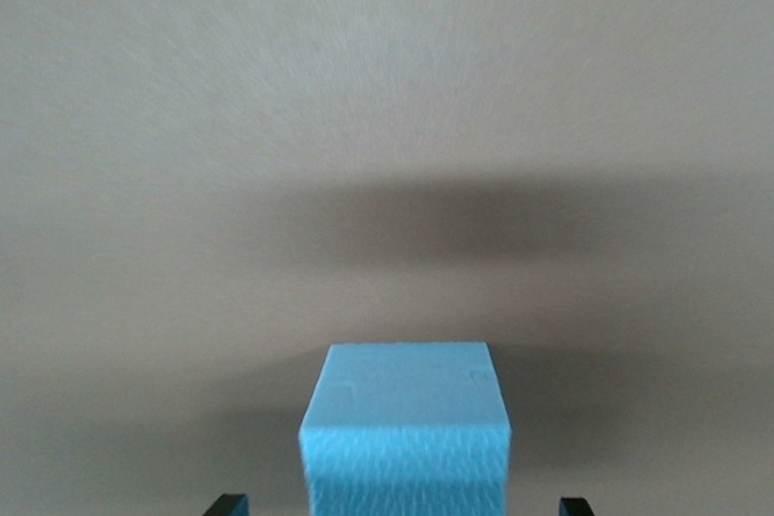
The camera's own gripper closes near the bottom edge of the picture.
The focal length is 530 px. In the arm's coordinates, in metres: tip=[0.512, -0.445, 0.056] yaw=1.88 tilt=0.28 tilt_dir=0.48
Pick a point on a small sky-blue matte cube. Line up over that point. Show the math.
Small sky-blue matte cube: at (406, 467)
Where the gripper would land: (405, 507)
Gap right in the image ≈ 0.002 m
Gap up in the image ≈ 0.025 m
Image right, in the arm's axes = (cos(yaw), sin(yaw)) = (cos(1.88), sin(1.88)) = (-0.304, 0.953)
Image up, in the arm's axes = (-sin(yaw), cos(yaw)) = (-0.953, -0.304)
Move = gap right * image right + gap up * image up = 0.002 * (-0.304, 0.953) + 0.025 * (-0.953, -0.304) = (-0.024, -0.006) m
New position = tip + move = (0.512, -0.445) + (-0.024, -0.006) = (0.488, -0.451) m
Length of the move = sqrt((-0.024)^2 + (-0.006)^2) = 0.025 m
Lined up to begin with (within 0.02 m)? 0.025 >= 0.02, so no
